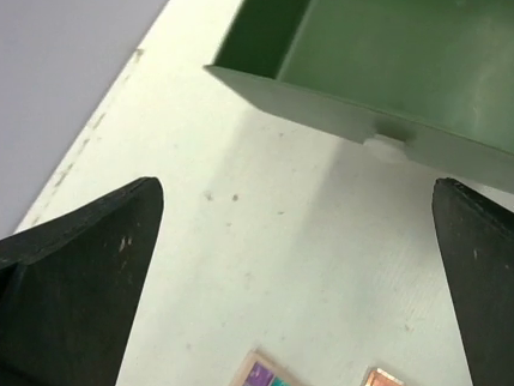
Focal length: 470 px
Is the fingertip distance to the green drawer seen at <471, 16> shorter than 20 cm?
yes
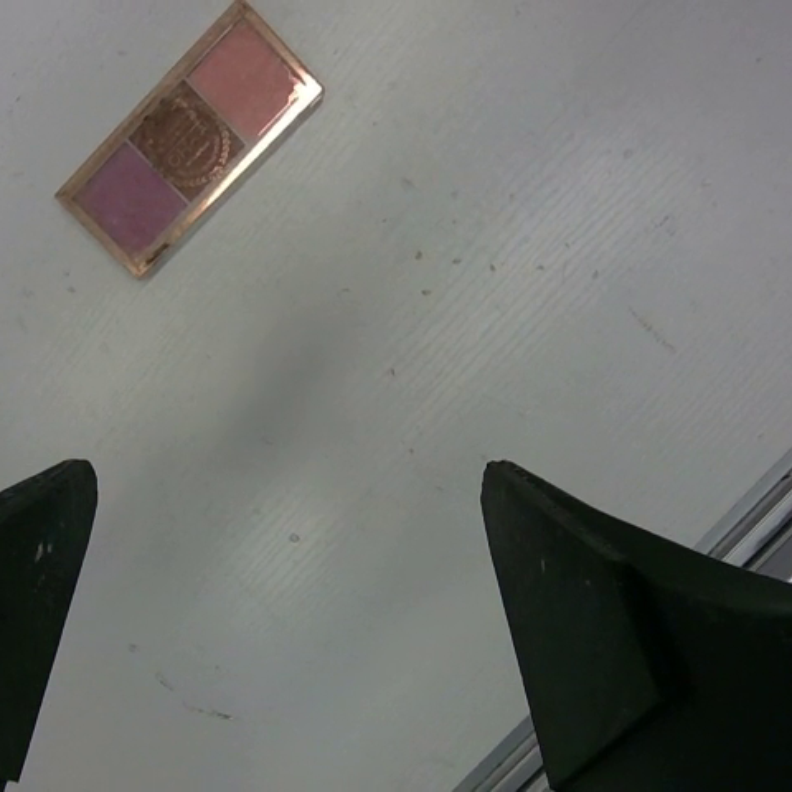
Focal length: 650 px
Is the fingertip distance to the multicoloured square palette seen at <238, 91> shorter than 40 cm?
yes
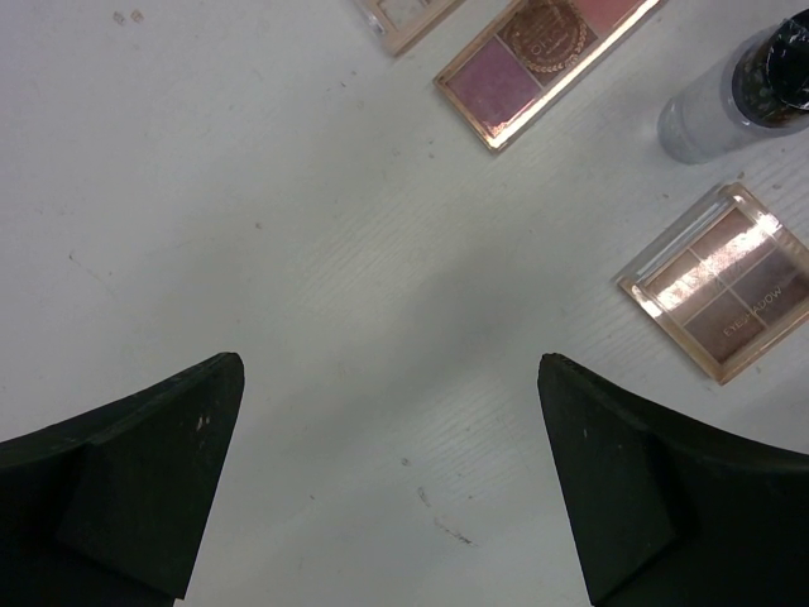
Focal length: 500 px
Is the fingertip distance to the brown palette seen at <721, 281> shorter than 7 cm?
no
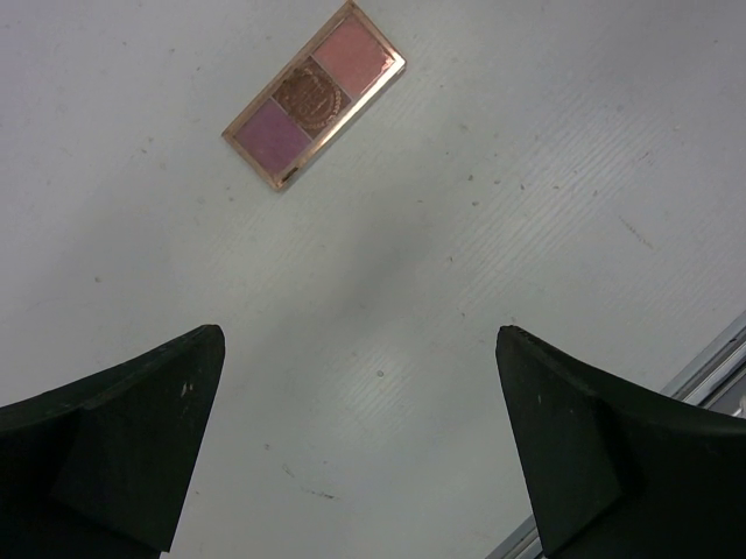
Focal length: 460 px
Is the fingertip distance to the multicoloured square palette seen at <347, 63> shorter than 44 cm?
yes
